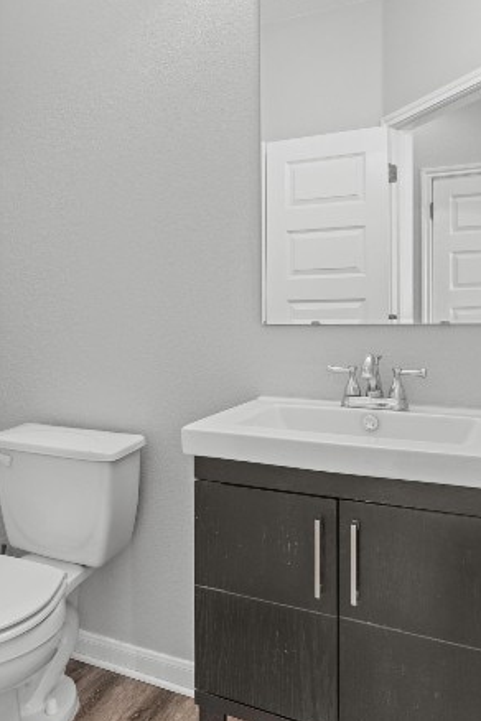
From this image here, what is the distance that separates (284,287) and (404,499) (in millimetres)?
741

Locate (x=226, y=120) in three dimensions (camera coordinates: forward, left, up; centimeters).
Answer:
(188, 4, 70)

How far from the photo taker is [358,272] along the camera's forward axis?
1782 mm

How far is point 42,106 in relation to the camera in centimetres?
215

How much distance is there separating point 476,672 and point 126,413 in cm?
119

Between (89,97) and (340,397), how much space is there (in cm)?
124

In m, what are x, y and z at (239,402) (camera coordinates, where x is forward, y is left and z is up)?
(1.93, 0.01, -0.12)

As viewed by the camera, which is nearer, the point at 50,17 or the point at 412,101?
the point at 412,101

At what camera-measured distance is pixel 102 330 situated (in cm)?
211

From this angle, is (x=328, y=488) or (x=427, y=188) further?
(x=427, y=188)

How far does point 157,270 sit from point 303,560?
99cm

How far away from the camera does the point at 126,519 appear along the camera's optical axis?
2.03m

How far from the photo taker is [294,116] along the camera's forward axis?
180cm

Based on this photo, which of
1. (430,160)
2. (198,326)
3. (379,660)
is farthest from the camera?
(198,326)

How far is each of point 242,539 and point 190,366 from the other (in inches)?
26.9

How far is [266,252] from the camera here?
6.11 feet

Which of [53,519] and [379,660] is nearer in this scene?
[379,660]

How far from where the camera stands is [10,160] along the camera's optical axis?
7.29 feet

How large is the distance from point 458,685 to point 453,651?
59 millimetres

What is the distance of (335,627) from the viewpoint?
1.37m

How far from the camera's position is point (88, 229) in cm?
210

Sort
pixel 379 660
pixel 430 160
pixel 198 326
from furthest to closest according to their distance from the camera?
pixel 198 326 > pixel 430 160 > pixel 379 660

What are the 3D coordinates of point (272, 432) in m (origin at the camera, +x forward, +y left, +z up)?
(1.40, -0.06, -0.14)
